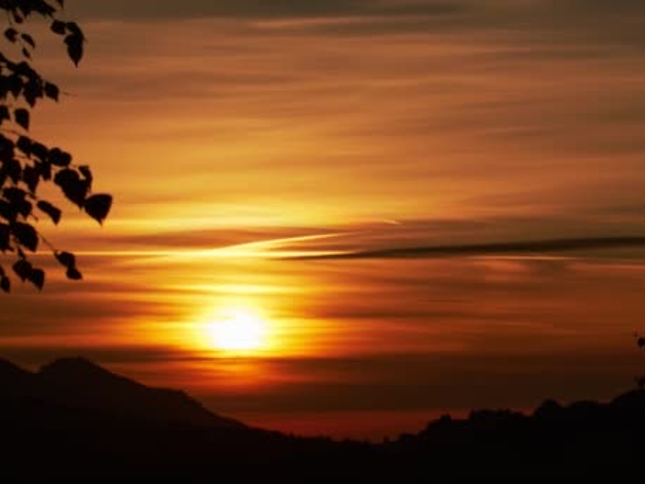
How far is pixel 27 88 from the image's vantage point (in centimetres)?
1598

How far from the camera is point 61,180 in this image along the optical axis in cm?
1504

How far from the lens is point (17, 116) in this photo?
15980 mm

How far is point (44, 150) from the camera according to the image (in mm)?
15486

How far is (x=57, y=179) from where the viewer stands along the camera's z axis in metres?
15.1

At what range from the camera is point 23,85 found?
1601 cm

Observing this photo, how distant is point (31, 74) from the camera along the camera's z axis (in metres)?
16.0

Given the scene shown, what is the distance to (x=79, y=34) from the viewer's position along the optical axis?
15.7 metres
